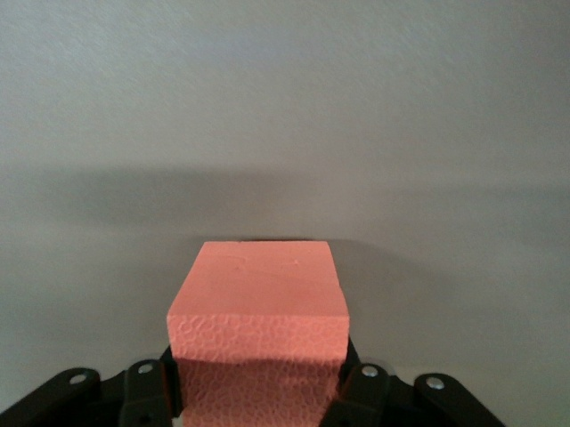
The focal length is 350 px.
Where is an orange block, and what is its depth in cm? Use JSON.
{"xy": [258, 313], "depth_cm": 11.5}
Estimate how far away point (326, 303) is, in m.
0.122
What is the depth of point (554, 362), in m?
0.196
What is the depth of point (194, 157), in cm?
17.6
